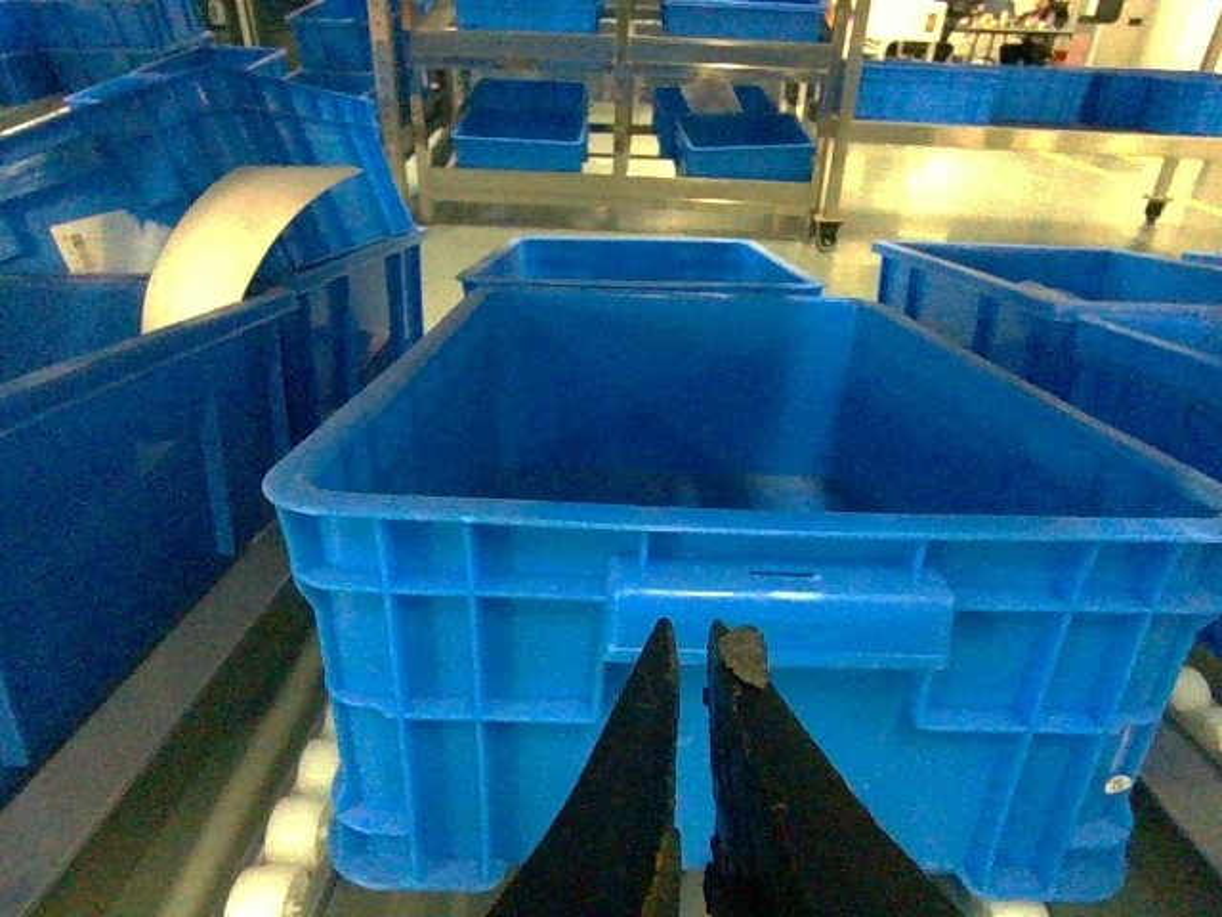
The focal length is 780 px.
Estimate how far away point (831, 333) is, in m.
0.619
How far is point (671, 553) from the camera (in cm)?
23.0
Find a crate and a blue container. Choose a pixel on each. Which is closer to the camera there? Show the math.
Crate: pixel (974, 574), depth ≈ 23.7 cm
Blue container: pixel (701, 258), depth ≈ 102.6 cm
Depths: 23.7 < 102.6
Closer: crate
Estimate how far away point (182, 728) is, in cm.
35.0
